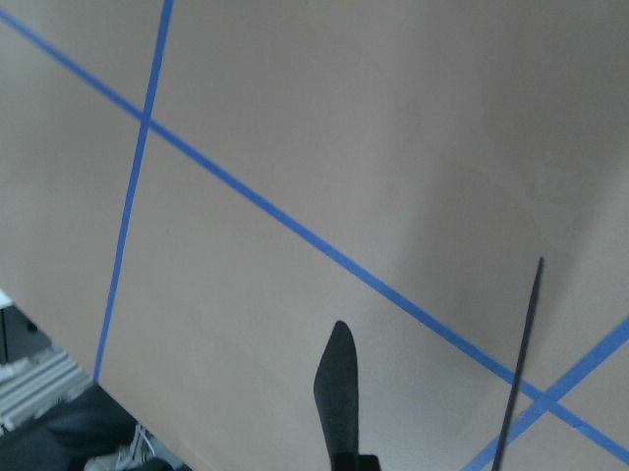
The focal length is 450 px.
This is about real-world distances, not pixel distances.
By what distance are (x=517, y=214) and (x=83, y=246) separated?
480mm

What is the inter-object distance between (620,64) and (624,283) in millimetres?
128

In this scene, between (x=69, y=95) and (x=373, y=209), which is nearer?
(x=373, y=209)

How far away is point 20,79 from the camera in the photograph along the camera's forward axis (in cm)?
49.6

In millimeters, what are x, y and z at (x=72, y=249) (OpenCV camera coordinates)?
(-298, 19, 557)

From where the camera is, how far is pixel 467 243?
1.024ft

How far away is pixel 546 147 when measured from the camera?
0.890 ft

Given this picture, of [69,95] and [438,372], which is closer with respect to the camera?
[438,372]

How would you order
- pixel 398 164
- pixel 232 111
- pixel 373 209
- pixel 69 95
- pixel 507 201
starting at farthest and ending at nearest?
1. pixel 69 95
2. pixel 232 111
3. pixel 373 209
4. pixel 398 164
5. pixel 507 201

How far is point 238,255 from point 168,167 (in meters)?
0.107

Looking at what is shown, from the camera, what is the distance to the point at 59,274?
23.24 inches

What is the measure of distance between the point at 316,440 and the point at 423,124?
327mm

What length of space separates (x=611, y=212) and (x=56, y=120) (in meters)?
0.516

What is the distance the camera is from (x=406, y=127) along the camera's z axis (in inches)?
12.09

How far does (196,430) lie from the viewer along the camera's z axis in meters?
0.555

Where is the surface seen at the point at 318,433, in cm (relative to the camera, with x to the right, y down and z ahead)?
(0.4, 19.8, 45.0)

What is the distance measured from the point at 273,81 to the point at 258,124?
0.119 feet

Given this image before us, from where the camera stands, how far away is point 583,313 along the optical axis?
290 mm

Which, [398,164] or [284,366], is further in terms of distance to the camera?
[284,366]

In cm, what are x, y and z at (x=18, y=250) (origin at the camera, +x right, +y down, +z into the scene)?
(-40.9, 2.3, 62.3)

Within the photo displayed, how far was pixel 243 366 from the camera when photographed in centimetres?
47.2

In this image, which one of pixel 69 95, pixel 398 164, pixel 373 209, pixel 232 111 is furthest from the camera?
pixel 69 95

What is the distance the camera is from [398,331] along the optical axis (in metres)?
0.364
